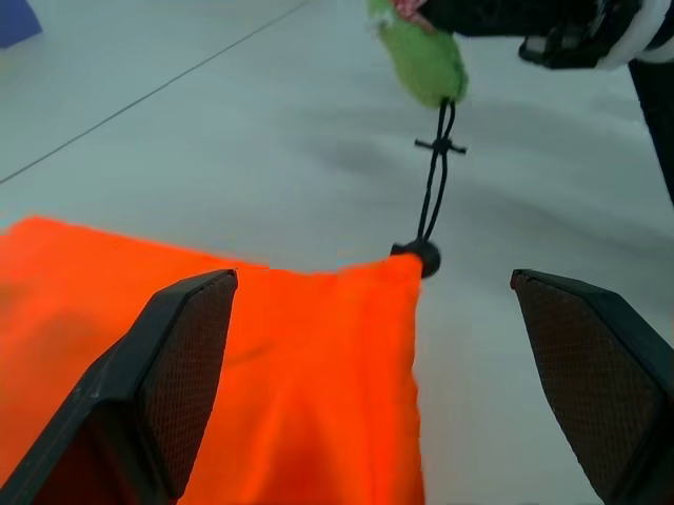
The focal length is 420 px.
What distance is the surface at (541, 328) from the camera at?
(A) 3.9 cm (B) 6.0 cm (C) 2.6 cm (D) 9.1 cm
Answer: (D) 9.1 cm
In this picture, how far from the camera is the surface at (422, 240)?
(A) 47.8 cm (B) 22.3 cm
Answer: (B) 22.3 cm
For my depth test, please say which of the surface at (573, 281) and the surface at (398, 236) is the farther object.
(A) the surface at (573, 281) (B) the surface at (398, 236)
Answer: (B) the surface at (398, 236)
